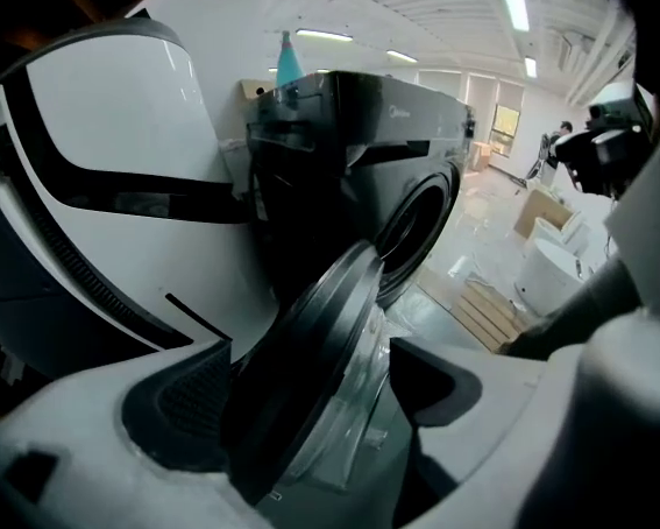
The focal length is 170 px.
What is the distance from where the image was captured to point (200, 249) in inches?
10.48

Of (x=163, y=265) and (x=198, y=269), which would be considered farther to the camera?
(x=198, y=269)

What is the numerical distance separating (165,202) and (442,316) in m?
1.125

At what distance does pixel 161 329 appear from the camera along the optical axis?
0.241 metres

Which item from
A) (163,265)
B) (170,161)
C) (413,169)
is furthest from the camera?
(413,169)

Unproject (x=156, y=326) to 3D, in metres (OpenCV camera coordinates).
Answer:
(-0.319, 0.123, 0.232)

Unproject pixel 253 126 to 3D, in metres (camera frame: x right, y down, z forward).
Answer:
(-0.213, -0.396, 0.391)

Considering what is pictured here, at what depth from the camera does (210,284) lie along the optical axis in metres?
0.308

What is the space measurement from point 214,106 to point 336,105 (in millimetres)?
1436

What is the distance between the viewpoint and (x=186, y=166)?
19.8 cm

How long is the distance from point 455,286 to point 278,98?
123.6 centimetres

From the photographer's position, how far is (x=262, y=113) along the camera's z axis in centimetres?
31.1

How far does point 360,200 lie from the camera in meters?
0.275

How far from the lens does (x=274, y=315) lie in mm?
559

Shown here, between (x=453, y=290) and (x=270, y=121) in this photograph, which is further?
(x=453, y=290)

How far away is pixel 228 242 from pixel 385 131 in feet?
1.109

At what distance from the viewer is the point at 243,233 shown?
0.357m

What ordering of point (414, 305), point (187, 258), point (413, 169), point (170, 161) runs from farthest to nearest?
point (414, 305)
point (413, 169)
point (187, 258)
point (170, 161)

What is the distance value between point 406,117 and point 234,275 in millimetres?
441

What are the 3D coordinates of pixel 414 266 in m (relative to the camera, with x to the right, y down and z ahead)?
(0.364, 0.010, 0.723)

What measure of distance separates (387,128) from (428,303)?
912 mm

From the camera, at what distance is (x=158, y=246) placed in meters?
0.199

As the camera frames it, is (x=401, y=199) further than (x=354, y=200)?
Yes
